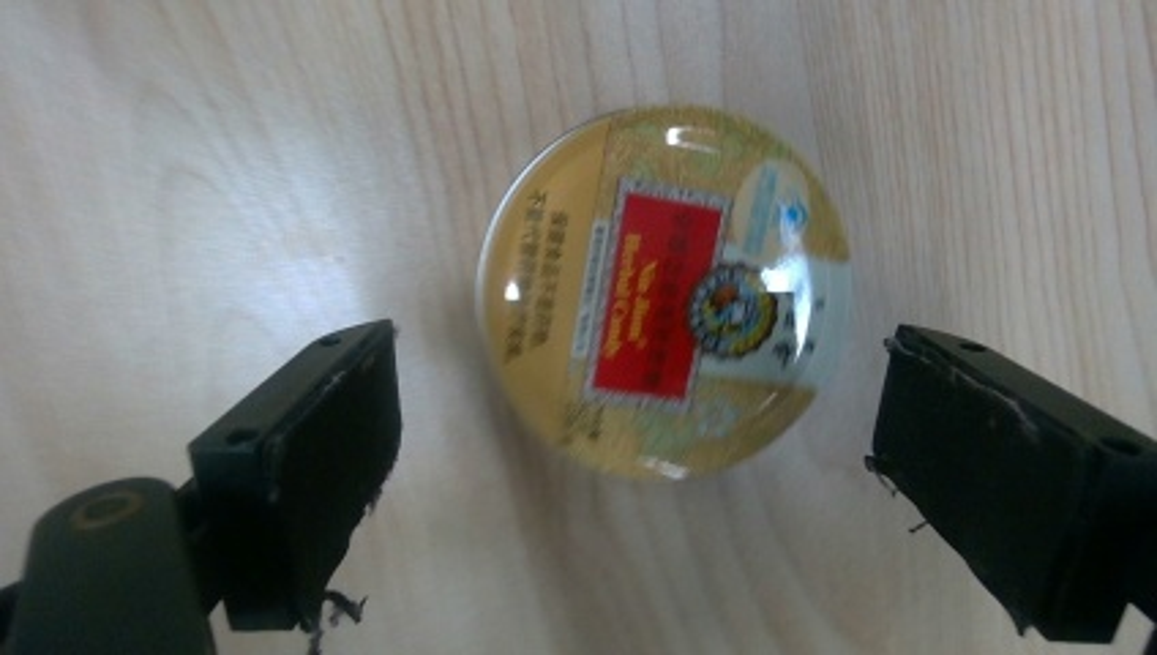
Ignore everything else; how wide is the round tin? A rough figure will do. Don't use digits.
Seven centimetres.
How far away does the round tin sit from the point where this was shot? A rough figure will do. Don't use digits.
Eleven centimetres.
